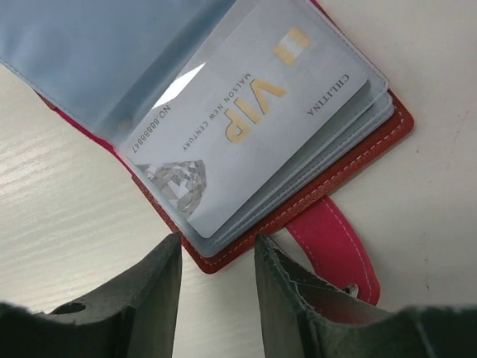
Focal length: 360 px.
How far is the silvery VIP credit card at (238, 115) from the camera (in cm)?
13.6
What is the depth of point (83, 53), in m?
0.147
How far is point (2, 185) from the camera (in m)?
0.192
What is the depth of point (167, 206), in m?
0.150
